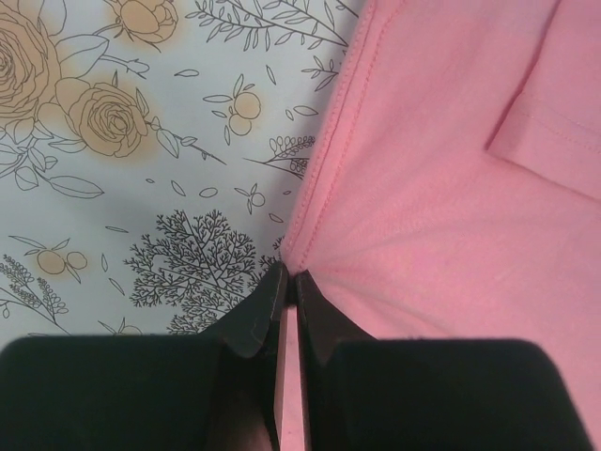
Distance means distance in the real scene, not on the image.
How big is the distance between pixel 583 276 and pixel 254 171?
158 mm

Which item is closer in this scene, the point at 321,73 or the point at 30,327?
the point at 321,73

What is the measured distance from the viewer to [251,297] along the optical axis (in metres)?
0.105

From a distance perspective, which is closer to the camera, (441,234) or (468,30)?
(468,30)

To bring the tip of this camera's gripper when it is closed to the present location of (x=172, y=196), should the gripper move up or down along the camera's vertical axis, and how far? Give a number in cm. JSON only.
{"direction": "up", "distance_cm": 3.1}

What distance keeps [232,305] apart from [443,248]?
9.6 cm

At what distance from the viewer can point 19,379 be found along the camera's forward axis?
0.102ft

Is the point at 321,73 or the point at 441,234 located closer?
the point at 321,73

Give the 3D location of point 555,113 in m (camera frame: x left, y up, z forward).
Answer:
(-0.100, 0.044, 0.138)

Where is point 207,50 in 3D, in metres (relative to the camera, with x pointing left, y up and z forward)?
(0.031, 0.064, 0.131)

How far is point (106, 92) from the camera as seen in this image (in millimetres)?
134

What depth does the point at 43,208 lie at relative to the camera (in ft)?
0.483

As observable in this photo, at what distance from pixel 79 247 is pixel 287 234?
0.088 m

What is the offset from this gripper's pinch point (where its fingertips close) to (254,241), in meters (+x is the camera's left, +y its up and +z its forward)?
(0.015, 0.012, 0.007)

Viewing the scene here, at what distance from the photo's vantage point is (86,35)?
5.02 inches

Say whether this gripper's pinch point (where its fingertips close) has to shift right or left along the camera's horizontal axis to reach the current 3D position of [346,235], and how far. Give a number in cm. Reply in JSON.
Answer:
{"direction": "right", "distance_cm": 2.3}

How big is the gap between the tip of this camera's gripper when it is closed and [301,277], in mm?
21

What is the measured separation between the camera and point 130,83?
0.437 ft

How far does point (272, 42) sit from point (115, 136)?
0.069 meters

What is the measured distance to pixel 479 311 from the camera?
6.70 inches

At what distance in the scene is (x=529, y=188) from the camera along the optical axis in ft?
0.497

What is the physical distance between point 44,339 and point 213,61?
12.2 centimetres

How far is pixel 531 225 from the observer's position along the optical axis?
15.8 cm

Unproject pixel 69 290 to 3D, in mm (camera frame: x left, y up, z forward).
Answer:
(98, -27, 160)
